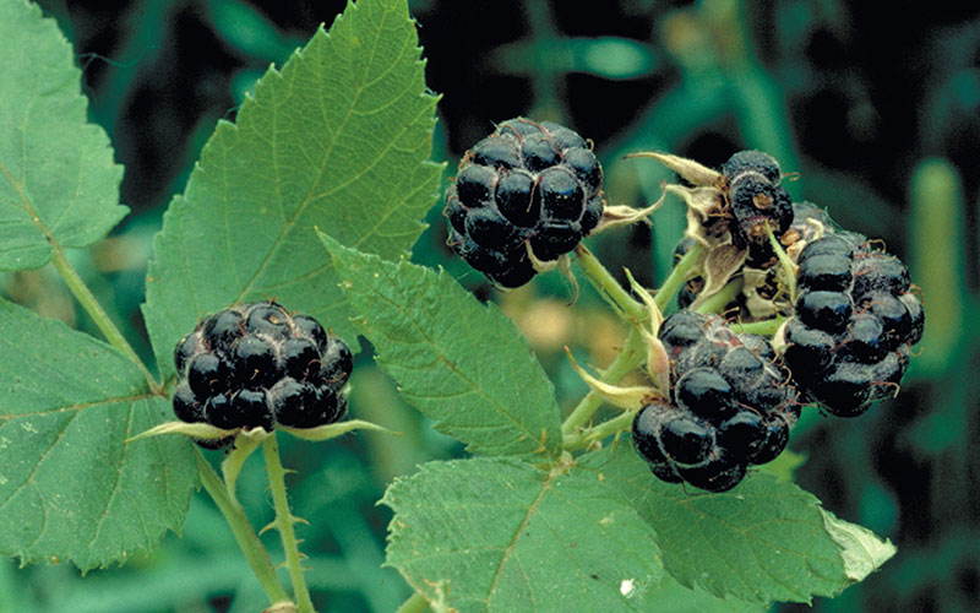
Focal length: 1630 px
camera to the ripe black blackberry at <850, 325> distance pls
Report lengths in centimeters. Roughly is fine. It's about 13 cm away.
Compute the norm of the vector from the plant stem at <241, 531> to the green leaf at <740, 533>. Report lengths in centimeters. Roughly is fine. 4 cm
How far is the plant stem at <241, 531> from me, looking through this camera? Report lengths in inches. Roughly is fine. I'd say 6 in.
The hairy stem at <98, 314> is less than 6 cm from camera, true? no
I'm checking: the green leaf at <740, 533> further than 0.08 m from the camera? yes
